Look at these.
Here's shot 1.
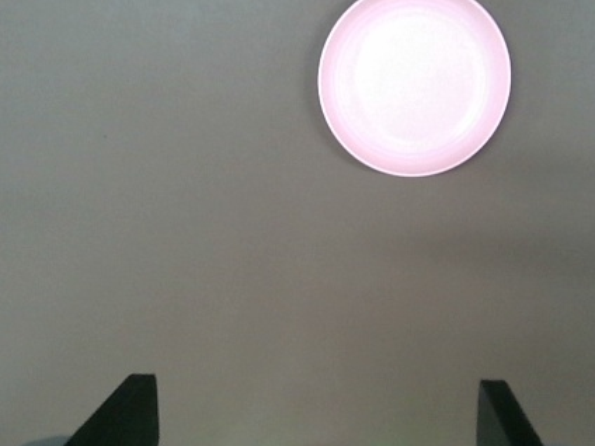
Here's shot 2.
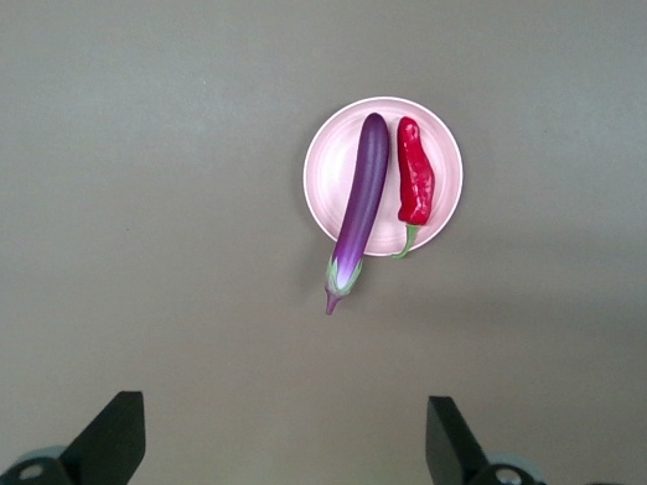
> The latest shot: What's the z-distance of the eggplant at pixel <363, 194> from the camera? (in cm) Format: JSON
{"estimate_cm": 56.9}
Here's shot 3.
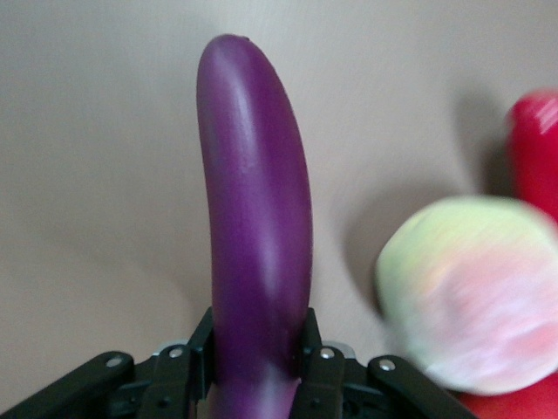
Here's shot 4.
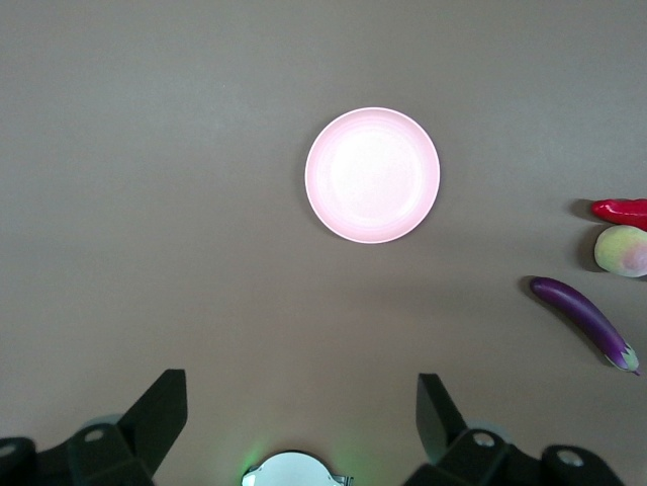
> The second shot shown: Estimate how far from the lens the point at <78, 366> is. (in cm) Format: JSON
{"estimate_cm": 68.6}
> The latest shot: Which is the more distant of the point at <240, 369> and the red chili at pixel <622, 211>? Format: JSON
{"estimate": "point at <240, 369>"}
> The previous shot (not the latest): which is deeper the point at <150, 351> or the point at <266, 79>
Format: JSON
{"estimate": "point at <150, 351>"}
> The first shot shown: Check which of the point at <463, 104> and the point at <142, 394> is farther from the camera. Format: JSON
{"estimate": "point at <463, 104>"}
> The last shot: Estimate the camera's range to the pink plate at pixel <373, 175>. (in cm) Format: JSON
{"estimate_cm": 59.4}
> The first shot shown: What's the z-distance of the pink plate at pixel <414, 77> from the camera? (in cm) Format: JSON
{"estimate_cm": 56.0}
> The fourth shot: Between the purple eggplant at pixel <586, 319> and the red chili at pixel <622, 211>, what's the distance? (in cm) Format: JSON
{"estimate_cm": 16.6}
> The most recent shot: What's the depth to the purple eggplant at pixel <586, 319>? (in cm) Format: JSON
{"estimate_cm": 59.1}
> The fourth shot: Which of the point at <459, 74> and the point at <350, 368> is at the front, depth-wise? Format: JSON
{"estimate": "point at <459, 74>"}
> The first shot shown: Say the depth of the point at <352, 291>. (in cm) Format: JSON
{"estimate_cm": 64.4}
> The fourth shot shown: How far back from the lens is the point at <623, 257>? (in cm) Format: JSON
{"estimate_cm": 56.2}
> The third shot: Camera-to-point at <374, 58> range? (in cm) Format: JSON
{"estimate_cm": 17.1}
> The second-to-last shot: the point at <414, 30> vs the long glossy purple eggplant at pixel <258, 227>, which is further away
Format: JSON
{"estimate": "point at <414, 30>"}
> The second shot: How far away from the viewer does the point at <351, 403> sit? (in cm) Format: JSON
{"estimate_cm": 68.0}
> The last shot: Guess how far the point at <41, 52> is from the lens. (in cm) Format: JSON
{"estimate_cm": 58.3}
